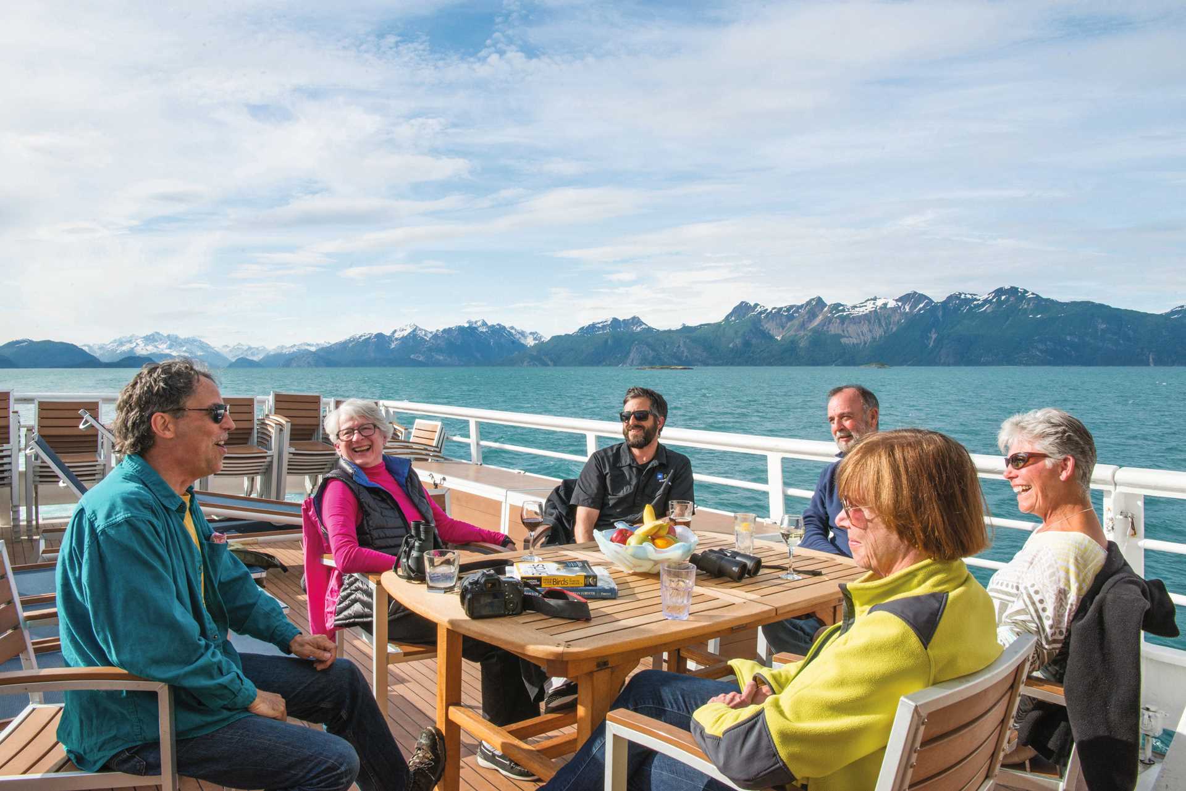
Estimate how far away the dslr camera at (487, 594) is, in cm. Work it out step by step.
Endpoints: (459, 594), (523, 594)
Physical size ~ 16.1 cm
Size in pixels = 523 - 459 = 64 px
Focal length ~ 790 px
Depth = focal length * physical size / size in pixels = 790 * 16.1 / 64 = 198.7 cm
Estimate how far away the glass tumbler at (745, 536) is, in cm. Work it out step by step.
Endpoints: (745, 513), (743, 553)
Physical size ~ 13.4 cm
Size in pixels = sqrt((745 - 743)**2 + (553 - 513)**2) = 40 px
Depth = focal length * physical size / size in pixels = 790 * 13.4 / 40 = 264.6 cm
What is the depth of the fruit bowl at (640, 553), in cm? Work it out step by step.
Endpoints: (598, 547), (697, 542)
Physical size ~ 29.9 cm
Size in pixels = sqrt((697 - 598)**2 + (547 - 542)**2) = 99 px
Depth = focal length * physical size / size in pixels = 790 * 29.9 / 99 = 238.6 cm
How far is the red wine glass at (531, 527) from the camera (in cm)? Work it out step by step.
Endpoints: (533, 500), (529, 561)
Physical size ~ 21.9 cm
Size in pixels = sqrt((533 - 529)**2 + (561 - 500)**2) = 61 px
Depth = focal length * physical size / size in pixels = 790 * 21.9 / 61 = 283.6 cm
